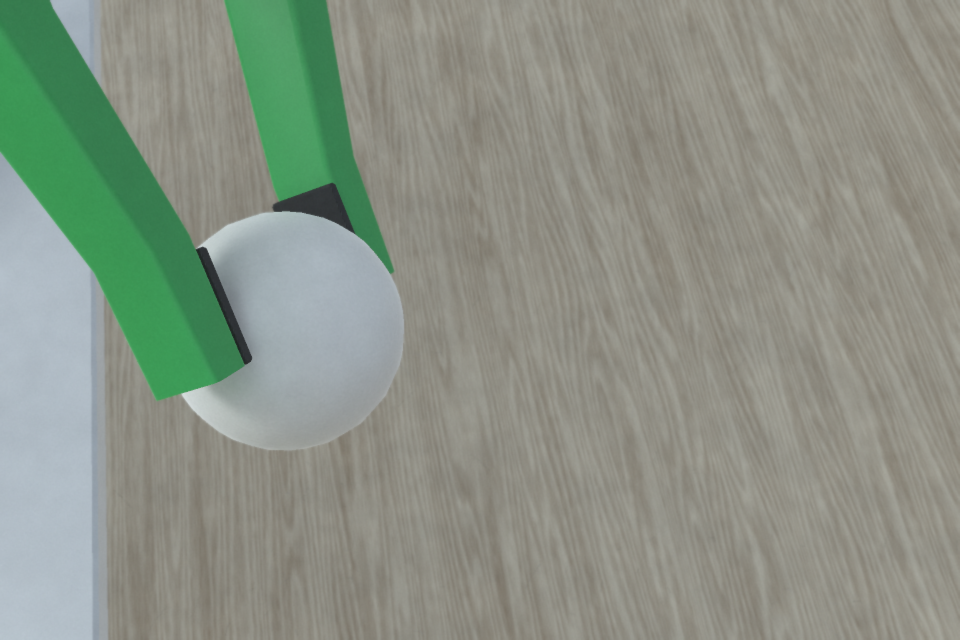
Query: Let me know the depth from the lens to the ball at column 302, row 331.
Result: 291 mm
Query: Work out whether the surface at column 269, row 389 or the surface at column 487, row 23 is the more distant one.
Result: The surface at column 487, row 23
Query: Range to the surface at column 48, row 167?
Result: 270 mm
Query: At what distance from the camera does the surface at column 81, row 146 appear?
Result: 266 mm
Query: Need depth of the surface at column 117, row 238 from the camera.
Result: 275 mm
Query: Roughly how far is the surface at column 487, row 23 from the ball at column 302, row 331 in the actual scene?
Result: 2029 mm
